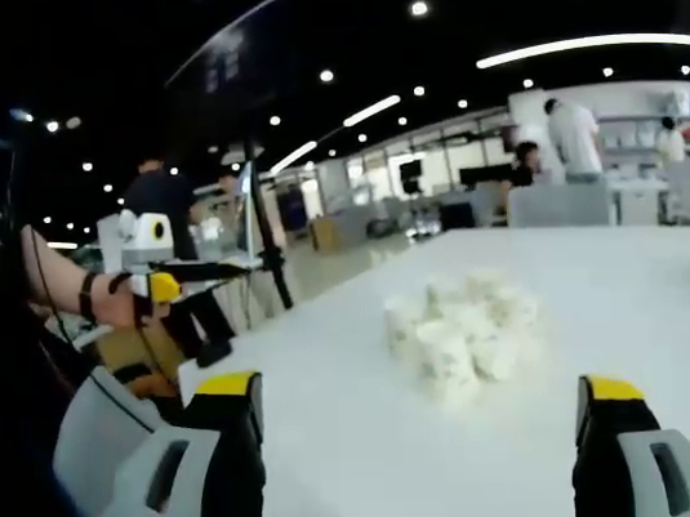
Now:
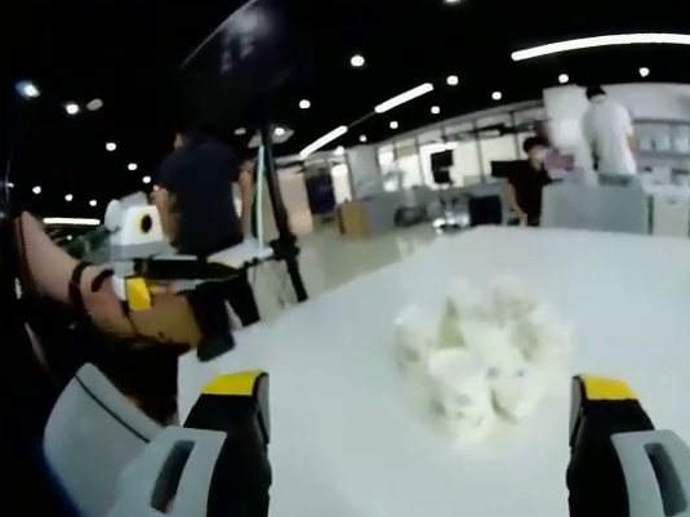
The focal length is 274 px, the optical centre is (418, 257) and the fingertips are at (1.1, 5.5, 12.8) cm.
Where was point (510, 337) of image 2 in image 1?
[484, 313]
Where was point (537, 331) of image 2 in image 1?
[506, 306]
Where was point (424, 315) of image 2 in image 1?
[409, 302]
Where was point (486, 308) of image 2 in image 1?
[462, 292]
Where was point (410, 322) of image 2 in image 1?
[397, 307]
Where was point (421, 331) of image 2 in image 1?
[407, 313]
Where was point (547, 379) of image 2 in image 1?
[519, 345]
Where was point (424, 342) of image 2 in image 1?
[410, 321]
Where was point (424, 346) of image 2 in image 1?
[411, 324]
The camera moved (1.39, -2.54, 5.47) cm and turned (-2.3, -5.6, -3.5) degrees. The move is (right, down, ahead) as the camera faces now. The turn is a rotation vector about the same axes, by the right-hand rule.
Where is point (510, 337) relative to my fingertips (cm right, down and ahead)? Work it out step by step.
In image 1: (484, 313)
Lens distortion: too large to triangulate
Estimated depth ~ 29.5 cm
Right of the camera ~ 10.6 cm
Down from the camera ~ 9.3 cm
Offset = (right, down, depth) - fingertips = (10.6, 9.3, 29.5) - (1.1, 5.5, 12.8) = (9.5, 3.8, 16.7) cm
Between the fingers? no
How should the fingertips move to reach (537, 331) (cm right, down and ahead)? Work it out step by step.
In image 1: (506, 306)
Lens distortion: too large to triangulate
Estimated depth ~ 27.2 cm
Right of the camera ~ 13.0 cm
Down from the camera ~ 8.2 cm
Offset = (right, down, depth) - fingertips = (13.0, 8.2, 27.2) - (1.1, 5.5, 12.8) = (11.9, 2.7, 14.4) cm
Between the fingers? no
